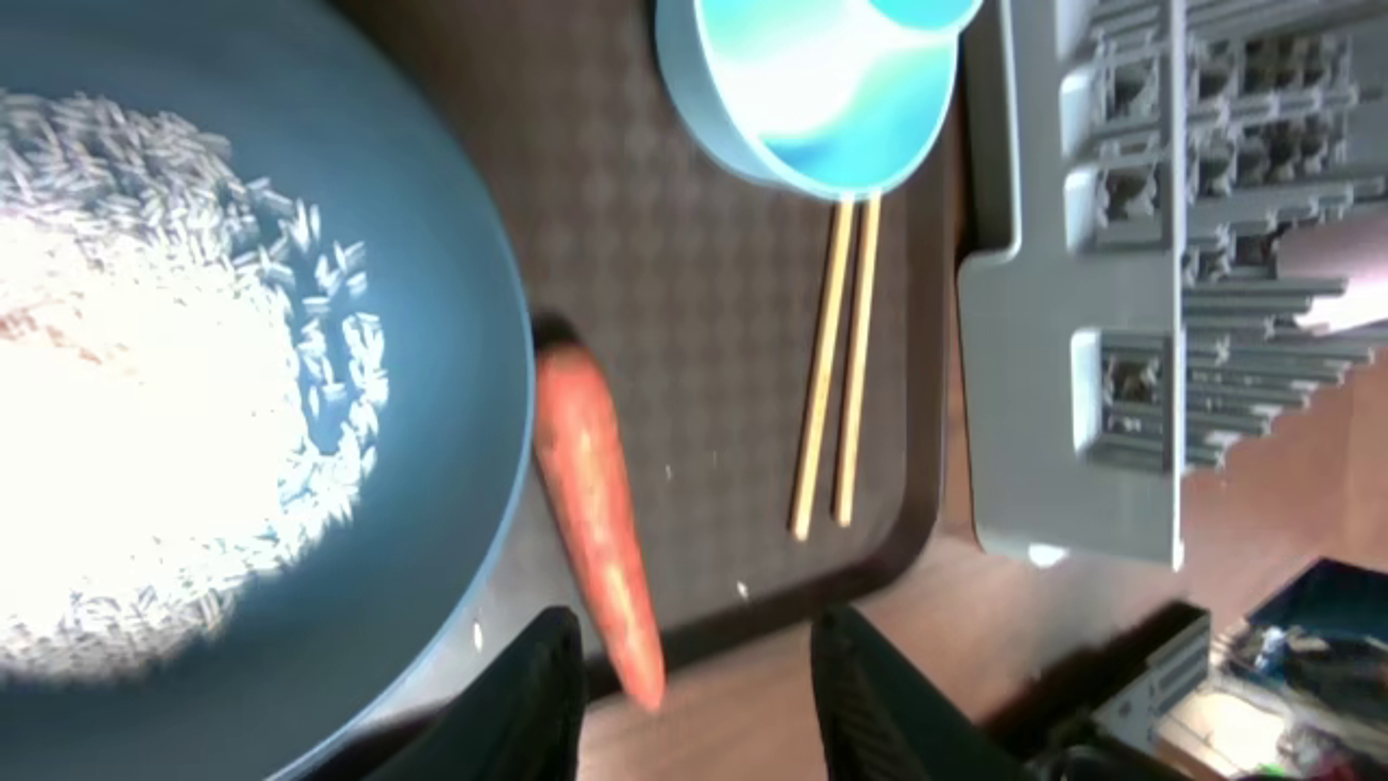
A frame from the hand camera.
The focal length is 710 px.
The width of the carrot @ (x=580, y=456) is 2.3 cm.
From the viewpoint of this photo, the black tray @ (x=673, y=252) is 26.3 cm away.
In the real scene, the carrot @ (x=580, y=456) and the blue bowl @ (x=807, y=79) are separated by 16.7 cm, point to point.
